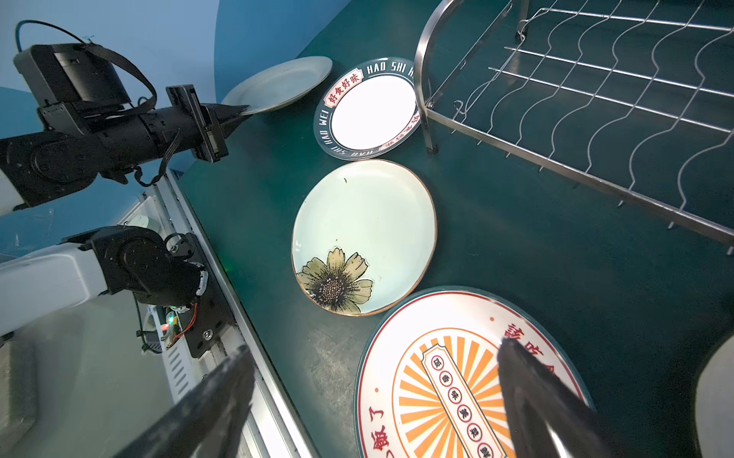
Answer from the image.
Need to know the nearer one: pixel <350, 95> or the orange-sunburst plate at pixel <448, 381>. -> Pixel <350, 95> and the orange-sunburst plate at pixel <448, 381> differ in depth, and the closer of them is the orange-sunburst plate at pixel <448, 381>.
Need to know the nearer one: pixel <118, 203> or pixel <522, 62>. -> Pixel <118, 203> and pixel <522, 62> differ in depth, and the closer of them is pixel <522, 62>.
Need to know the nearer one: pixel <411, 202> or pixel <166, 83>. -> Pixel <411, 202> and pixel <166, 83> differ in depth, and the closer of them is pixel <411, 202>.
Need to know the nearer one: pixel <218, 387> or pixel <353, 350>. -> Pixel <218, 387> and pixel <353, 350> differ in depth, and the closer of them is pixel <218, 387>.
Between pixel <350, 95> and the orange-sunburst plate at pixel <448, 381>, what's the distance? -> The distance separating pixel <350, 95> and the orange-sunburst plate at pixel <448, 381> is roughly 426 mm.
